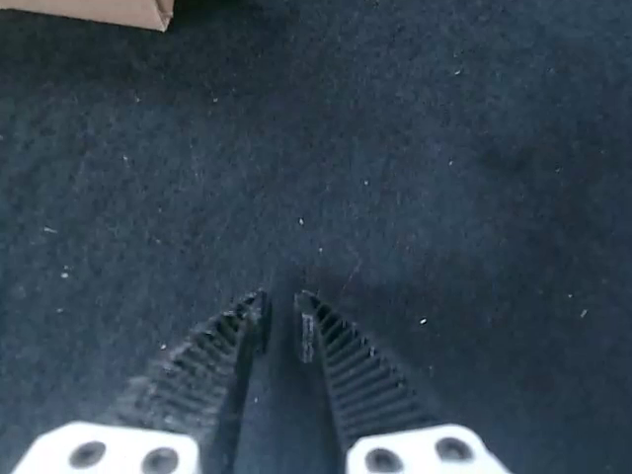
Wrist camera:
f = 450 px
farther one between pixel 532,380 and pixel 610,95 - Pixel 610,95.
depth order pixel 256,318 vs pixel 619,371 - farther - Pixel 619,371.
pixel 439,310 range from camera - 14 cm.
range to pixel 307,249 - 14 cm.
